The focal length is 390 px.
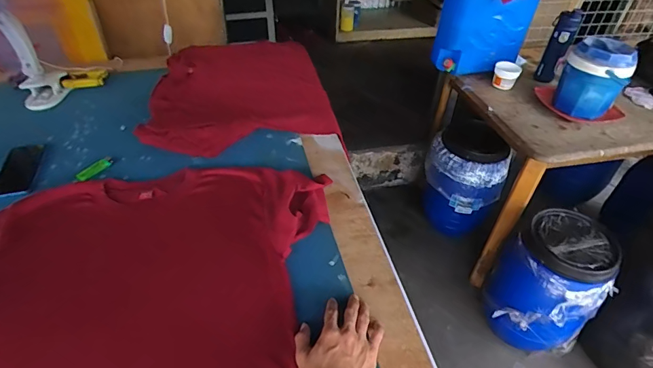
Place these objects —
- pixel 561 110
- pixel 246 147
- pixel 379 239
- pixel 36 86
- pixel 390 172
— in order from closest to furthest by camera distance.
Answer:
pixel 379 239 < pixel 246 147 < pixel 36 86 < pixel 561 110 < pixel 390 172

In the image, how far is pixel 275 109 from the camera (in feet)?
3.35

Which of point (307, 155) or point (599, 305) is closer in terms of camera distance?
point (307, 155)

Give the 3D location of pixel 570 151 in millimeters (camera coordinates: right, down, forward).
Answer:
(752, -101, 1197)

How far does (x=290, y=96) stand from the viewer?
1081 millimetres

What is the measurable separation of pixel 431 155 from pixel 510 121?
386 millimetres

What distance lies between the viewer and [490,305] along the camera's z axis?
1.33 metres

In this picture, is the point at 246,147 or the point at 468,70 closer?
the point at 246,147

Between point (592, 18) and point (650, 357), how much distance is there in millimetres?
1493

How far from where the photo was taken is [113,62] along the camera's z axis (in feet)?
3.93

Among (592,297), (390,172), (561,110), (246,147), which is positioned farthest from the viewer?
(390,172)

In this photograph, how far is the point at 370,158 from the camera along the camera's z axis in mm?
1951

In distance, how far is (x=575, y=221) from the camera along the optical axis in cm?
126.7

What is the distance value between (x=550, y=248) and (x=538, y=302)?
17.9cm

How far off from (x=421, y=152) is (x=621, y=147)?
88.7 centimetres

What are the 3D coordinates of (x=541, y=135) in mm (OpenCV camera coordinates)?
(692, -156, 1251)

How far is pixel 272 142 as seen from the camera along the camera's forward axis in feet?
3.05

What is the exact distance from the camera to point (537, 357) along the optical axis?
1447 mm

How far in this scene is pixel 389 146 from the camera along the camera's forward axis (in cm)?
193.2

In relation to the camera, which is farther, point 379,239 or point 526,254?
point 526,254

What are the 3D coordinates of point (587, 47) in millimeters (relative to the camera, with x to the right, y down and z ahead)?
(830, -433, 1235)

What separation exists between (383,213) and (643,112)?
1.17 meters

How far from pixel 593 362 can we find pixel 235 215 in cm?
140.2
